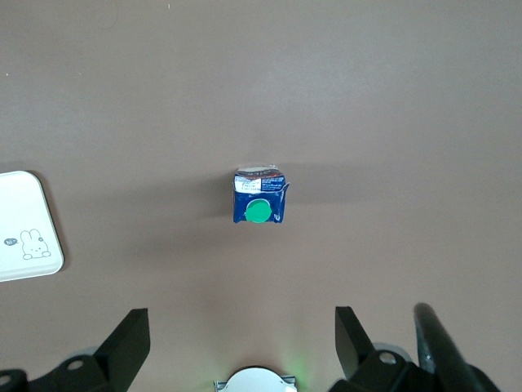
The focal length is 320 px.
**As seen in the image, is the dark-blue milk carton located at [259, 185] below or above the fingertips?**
In the image, the dark-blue milk carton located at [259, 185] is above the fingertips.

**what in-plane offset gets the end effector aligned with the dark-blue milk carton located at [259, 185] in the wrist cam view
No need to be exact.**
Right 1 centimeter / up 5 centimeters.

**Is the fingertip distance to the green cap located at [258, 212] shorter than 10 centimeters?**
No.

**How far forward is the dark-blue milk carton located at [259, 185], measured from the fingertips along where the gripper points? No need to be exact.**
Approximately 26 centimeters.

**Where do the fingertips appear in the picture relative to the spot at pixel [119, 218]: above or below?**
The fingertips appear below the spot at pixel [119, 218] in the picture.

